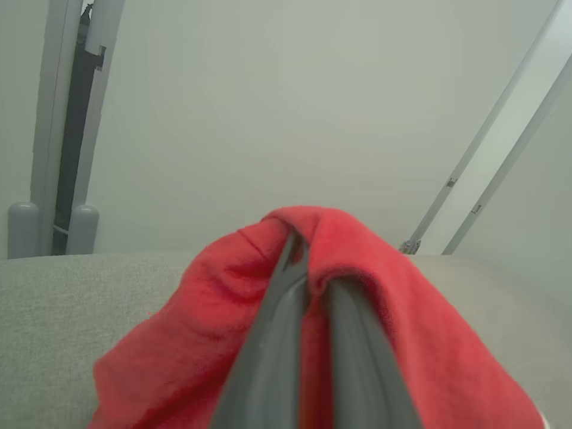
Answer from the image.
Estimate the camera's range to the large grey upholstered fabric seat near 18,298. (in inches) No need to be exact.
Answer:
9 in
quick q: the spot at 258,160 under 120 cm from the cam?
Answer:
Yes
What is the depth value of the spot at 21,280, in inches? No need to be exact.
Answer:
10 in
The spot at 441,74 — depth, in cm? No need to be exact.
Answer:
74 cm
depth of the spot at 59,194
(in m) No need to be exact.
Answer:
0.50 m
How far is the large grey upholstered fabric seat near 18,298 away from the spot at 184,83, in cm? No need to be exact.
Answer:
38 cm
